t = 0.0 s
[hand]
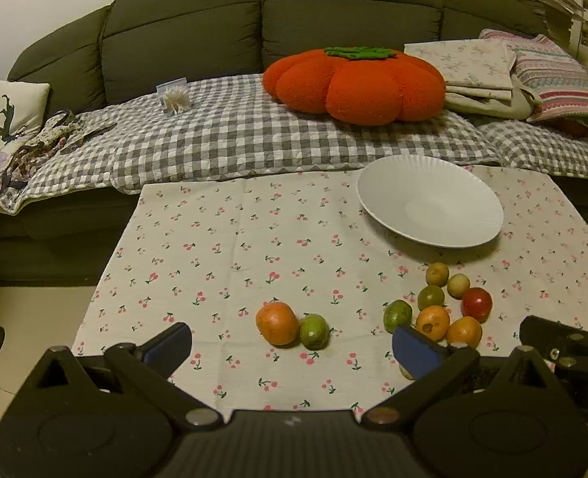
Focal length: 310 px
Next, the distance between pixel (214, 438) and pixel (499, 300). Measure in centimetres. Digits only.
35.9
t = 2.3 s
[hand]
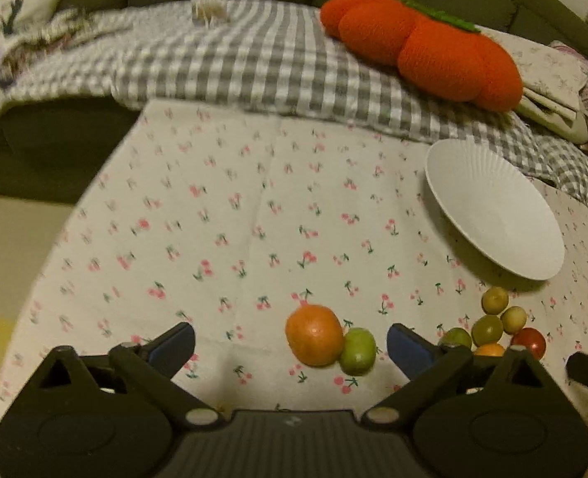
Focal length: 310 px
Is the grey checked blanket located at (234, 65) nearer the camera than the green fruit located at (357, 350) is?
no
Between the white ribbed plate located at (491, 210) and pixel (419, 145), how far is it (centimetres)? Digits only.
13.2
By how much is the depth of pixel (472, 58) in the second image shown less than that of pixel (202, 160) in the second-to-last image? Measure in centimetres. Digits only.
17.0
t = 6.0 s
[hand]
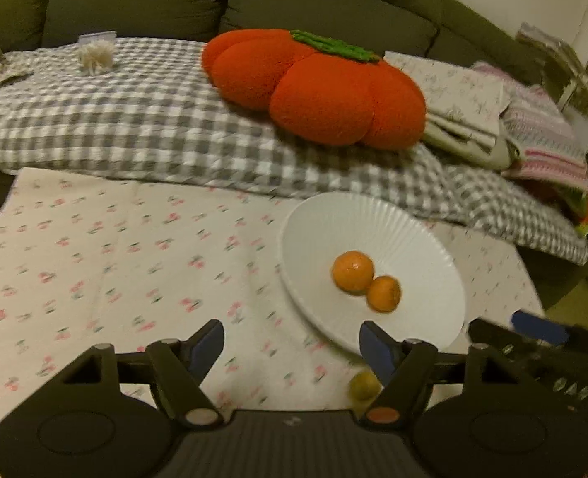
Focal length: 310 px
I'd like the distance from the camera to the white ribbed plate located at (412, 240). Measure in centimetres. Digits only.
36.0
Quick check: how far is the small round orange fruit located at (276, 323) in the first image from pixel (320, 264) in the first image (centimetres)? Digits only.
11.4
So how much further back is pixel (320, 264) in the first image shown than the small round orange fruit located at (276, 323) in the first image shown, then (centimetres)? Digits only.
9.3
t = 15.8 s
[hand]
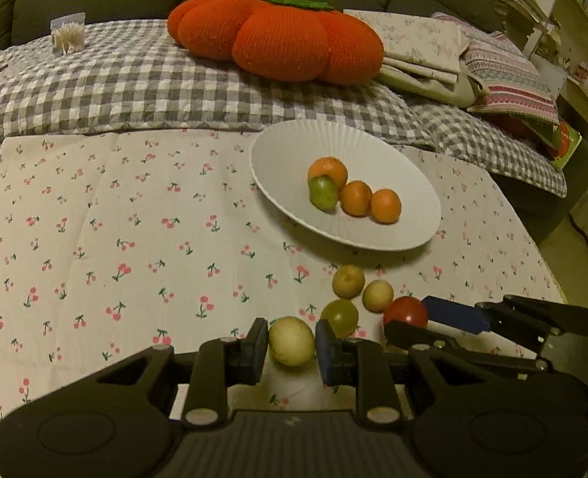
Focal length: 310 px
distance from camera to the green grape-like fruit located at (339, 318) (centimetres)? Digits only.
22.2
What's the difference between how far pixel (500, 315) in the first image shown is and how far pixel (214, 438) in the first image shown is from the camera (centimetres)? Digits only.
23.3
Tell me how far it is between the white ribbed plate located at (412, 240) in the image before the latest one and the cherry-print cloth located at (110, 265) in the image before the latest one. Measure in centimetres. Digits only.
33.9
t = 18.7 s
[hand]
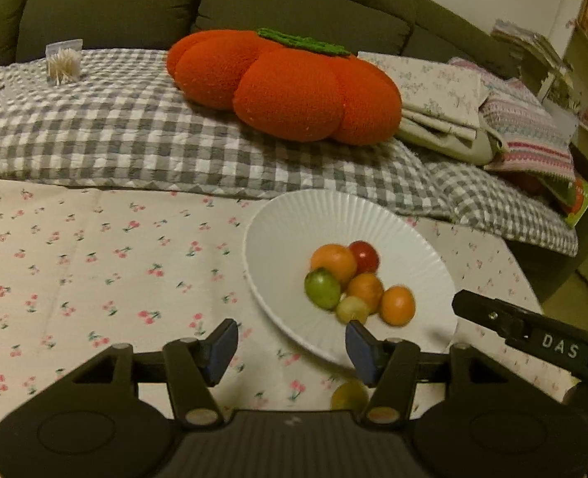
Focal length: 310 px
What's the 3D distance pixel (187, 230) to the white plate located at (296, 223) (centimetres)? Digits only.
11.0
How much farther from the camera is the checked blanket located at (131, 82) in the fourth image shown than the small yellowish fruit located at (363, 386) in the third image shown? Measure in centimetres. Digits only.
9.7
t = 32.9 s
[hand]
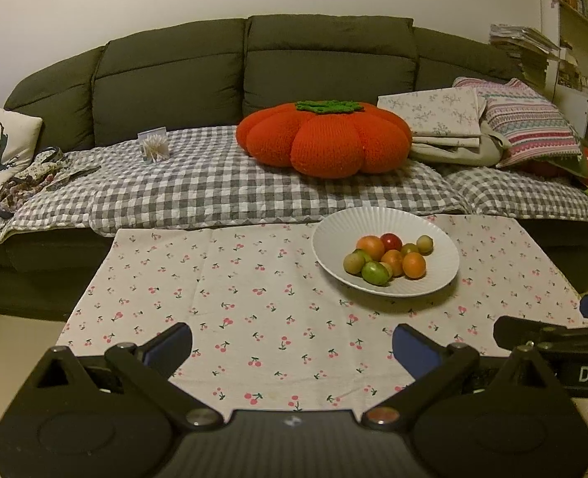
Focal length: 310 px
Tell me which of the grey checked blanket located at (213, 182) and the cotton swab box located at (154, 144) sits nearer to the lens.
grey checked blanket
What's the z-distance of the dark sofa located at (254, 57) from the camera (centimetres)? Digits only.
91.9
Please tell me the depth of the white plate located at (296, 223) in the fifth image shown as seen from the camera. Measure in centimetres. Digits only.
31.1
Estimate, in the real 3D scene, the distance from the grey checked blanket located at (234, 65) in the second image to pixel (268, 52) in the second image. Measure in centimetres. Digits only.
5.4
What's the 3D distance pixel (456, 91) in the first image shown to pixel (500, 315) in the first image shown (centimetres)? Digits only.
56.9
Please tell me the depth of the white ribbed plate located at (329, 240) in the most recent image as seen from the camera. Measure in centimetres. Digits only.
45.0
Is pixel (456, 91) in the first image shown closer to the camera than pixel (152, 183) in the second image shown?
no
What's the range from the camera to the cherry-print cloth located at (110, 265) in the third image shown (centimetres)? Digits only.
26.0
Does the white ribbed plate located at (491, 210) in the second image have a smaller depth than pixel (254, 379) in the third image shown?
no
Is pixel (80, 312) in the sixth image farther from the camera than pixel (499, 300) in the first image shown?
yes
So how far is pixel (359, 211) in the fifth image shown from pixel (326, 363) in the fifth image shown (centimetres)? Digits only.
17.9
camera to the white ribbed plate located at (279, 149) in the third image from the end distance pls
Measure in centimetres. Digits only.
33.2
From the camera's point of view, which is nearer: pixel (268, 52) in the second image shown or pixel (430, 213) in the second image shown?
pixel (430, 213) in the second image shown
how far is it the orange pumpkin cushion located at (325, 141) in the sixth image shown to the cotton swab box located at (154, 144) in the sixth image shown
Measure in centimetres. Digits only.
41.1
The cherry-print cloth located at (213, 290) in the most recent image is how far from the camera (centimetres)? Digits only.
40.5
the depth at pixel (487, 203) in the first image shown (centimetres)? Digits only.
38.3
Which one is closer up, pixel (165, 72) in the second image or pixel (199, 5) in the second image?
pixel (165, 72) in the second image
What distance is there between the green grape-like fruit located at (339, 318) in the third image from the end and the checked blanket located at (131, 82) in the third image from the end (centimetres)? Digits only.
38.1
